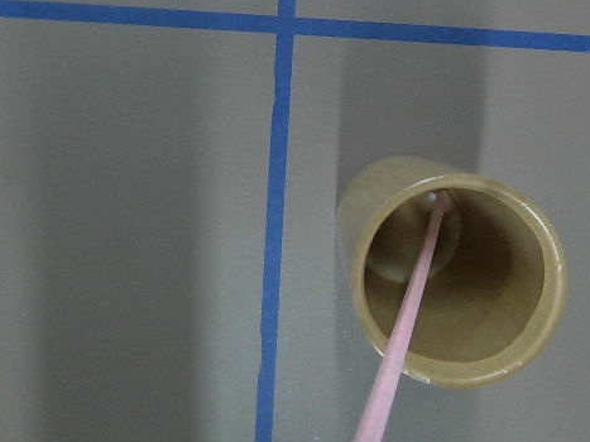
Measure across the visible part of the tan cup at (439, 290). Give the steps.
Actual size ≈ 7.9 cm
Edges: (412, 377), (476, 176)
Size in pixels = √((476 - 412)² + (377 - 176)²) = 211 px
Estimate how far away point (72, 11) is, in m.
0.330
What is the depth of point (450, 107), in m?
0.345
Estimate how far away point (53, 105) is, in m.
0.331
